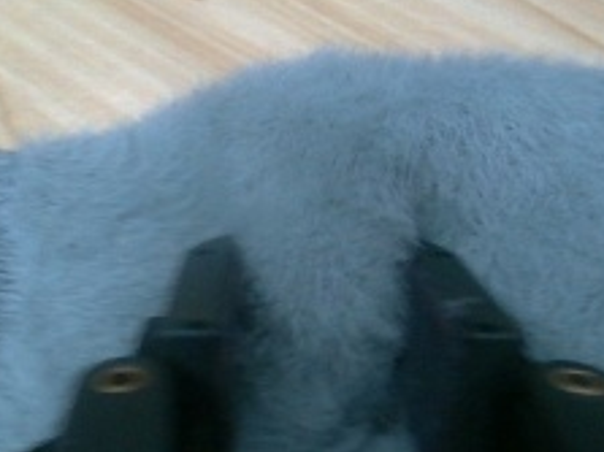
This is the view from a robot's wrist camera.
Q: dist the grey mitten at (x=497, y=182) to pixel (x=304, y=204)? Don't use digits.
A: Thirty-nine millimetres
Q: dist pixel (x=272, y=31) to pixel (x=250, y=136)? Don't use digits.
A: Forty-six millimetres
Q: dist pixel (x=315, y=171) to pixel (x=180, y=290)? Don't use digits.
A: Fifty millimetres
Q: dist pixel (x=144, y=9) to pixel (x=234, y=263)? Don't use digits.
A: One hundred two millimetres
